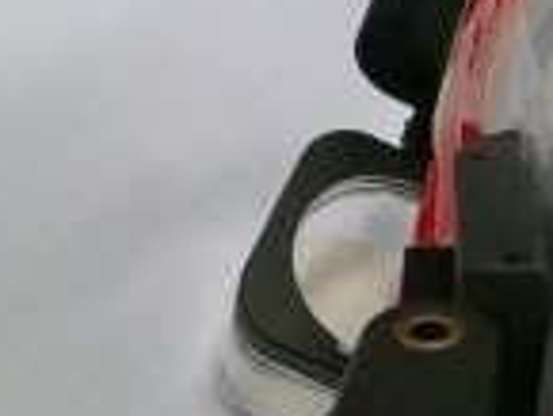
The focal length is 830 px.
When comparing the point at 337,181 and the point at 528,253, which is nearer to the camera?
the point at 528,253

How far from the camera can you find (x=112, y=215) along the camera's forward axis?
321mm

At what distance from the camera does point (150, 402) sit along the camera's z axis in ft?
0.96

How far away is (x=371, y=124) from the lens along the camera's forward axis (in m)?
0.36

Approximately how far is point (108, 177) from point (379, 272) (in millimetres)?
108

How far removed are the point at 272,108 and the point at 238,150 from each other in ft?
0.08

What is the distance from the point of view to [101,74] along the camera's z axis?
1.136 feet

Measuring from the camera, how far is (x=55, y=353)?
0.30 metres

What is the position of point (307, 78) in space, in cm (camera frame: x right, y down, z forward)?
(1.4, -5.6, 36.0)

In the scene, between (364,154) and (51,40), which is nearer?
(364,154)

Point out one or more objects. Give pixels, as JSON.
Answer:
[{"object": "black open case", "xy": [310, 288]}, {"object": "packet", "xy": [520, 20]}]

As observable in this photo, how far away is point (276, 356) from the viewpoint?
0.23m

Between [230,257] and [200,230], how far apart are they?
15 mm

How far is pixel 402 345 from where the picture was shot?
7.4cm

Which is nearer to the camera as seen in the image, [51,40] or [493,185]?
[493,185]

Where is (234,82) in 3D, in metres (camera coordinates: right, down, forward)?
(-0.016, -0.052, 0.354)

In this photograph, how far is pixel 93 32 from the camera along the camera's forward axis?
1.161 feet

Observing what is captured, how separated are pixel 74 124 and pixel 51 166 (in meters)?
0.02
